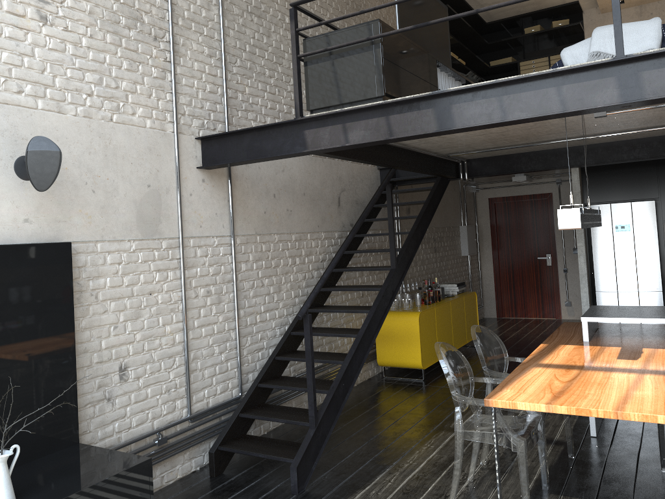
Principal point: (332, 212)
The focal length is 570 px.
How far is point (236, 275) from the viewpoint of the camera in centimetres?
473

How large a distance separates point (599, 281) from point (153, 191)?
217 inches

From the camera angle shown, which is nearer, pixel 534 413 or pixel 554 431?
pixel 534 413

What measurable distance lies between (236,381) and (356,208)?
2.66 meters

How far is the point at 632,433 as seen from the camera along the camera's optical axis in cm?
449

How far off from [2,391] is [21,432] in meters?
0.26

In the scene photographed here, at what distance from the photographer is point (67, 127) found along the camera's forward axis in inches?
139

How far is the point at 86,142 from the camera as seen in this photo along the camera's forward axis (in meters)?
3.64

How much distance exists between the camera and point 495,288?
1062 cm

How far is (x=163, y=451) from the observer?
13.1ft

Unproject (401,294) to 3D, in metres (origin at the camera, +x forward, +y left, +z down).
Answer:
(7.55, -0.91, 1.07)

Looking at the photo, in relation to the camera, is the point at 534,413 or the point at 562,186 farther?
the point at 562,186

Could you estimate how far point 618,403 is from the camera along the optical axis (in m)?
2.92

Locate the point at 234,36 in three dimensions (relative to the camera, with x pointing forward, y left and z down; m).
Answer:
(4.99, 0.86, -1.53)

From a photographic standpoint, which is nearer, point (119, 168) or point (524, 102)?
point (524, 102)

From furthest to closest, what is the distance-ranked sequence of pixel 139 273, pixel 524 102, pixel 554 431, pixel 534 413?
pixel 554 431
pixel 139 273
pixel 534 413
pixel 524 102

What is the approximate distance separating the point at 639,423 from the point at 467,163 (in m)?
3.21

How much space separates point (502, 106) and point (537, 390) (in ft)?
5.34

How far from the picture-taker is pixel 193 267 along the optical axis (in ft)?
14.4

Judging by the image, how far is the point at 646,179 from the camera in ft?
22.3

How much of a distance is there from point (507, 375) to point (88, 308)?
2.75 metres

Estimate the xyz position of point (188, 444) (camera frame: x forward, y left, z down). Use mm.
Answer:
(4194, 1054, 1697)

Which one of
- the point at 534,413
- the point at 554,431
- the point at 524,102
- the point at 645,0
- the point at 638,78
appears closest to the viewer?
the point at 638,78
